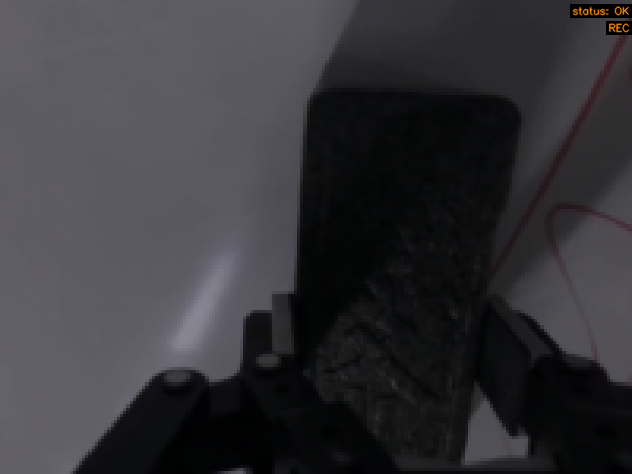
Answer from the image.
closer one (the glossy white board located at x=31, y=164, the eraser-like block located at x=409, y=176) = eraser-like block
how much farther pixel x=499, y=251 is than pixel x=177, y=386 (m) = 0.074
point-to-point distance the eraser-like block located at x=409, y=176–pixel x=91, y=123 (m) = 0.099
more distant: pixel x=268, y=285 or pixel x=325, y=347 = pixel x=268, y=285
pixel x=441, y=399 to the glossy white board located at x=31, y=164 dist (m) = 0.142
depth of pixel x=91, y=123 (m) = 0.175
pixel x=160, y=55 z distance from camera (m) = 0.169
